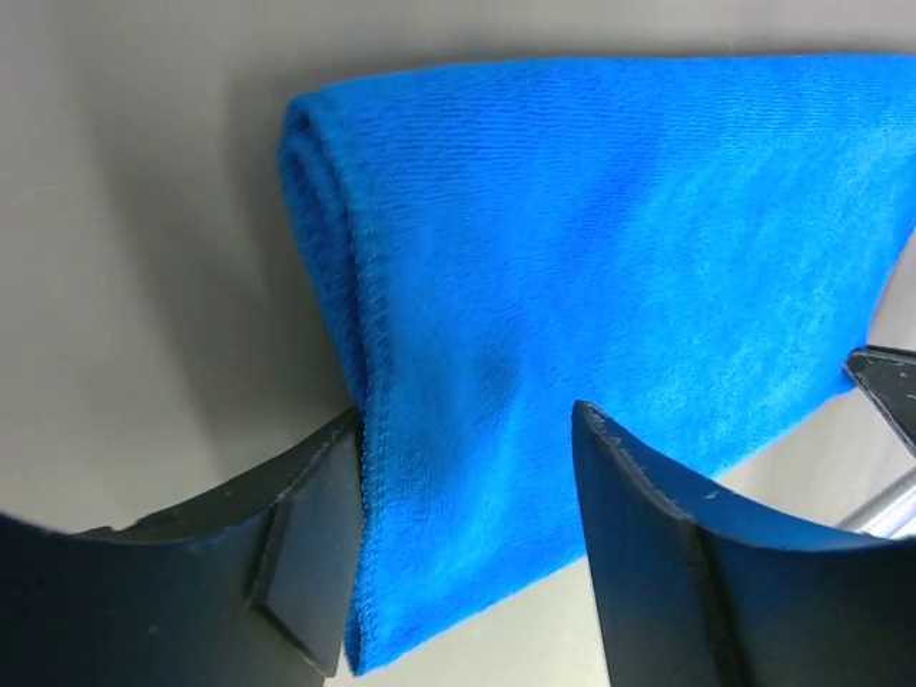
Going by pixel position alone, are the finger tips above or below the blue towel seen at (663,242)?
The finger tips appear below the blue towel seen at (663,242) in the shot.
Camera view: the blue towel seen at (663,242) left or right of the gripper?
Hmm, right.
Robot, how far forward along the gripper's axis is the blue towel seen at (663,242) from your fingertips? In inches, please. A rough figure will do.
2 inches in the pointing direction.
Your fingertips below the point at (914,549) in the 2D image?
No.
